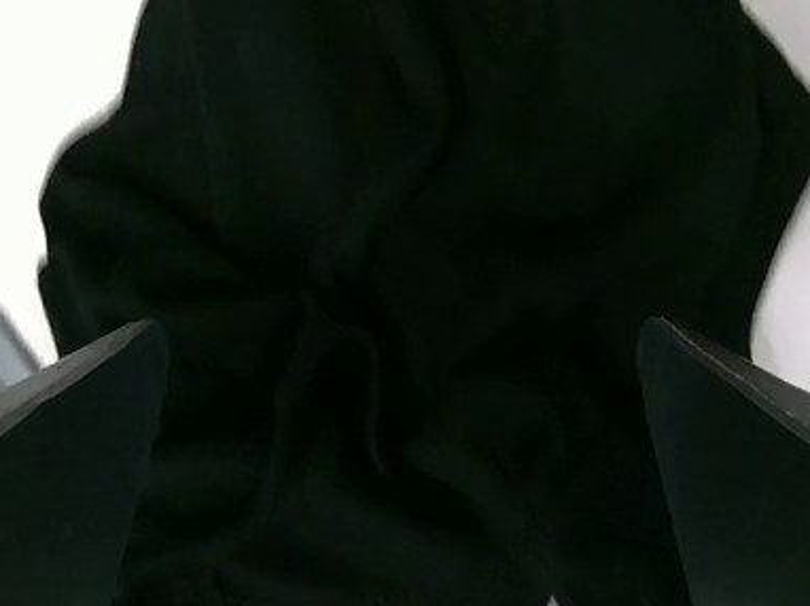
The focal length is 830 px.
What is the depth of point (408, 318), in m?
0.24
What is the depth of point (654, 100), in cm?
22.3
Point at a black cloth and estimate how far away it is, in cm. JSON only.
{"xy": [456, 119], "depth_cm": 23.6}
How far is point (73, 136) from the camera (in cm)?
24.8
